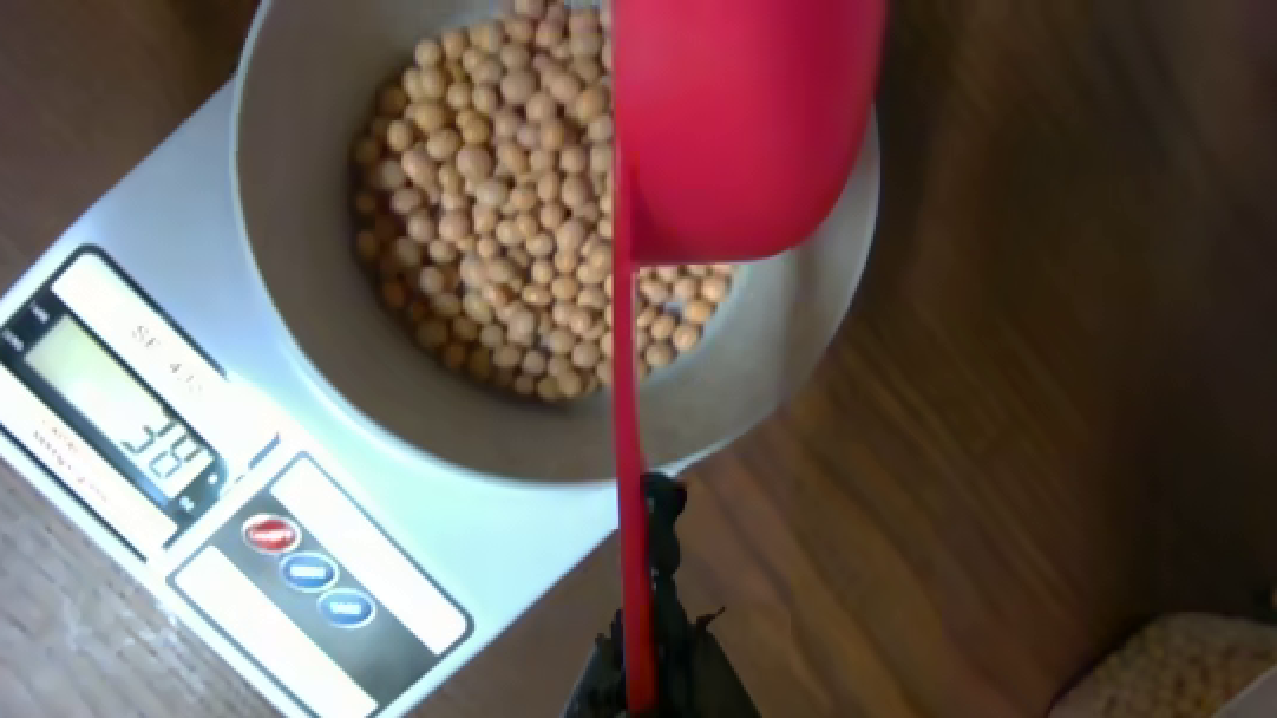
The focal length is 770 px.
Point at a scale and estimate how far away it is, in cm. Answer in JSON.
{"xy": [348, 558], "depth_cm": 20.9}
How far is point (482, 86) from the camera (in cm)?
16.9
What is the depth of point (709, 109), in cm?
8.7
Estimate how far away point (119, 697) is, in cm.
22.6
